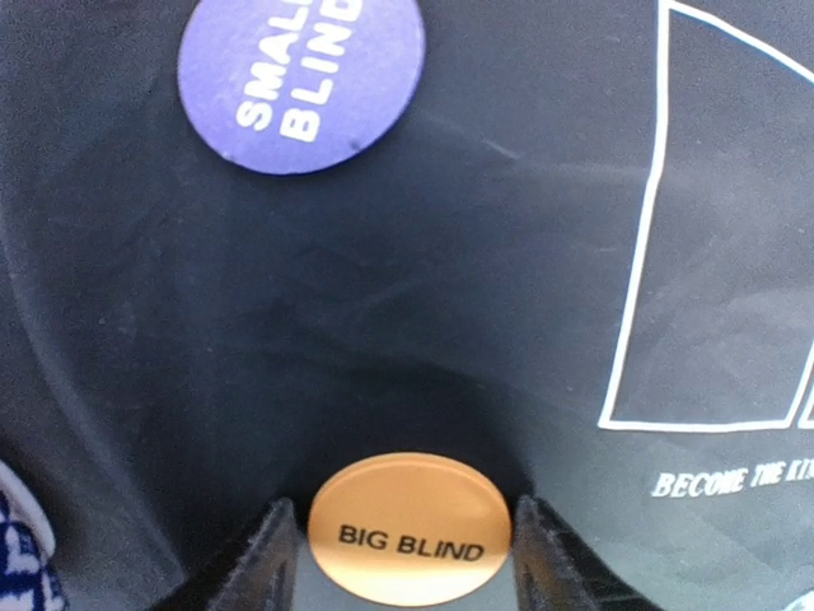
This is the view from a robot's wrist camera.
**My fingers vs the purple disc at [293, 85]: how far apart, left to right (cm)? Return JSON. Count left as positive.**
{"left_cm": 2}

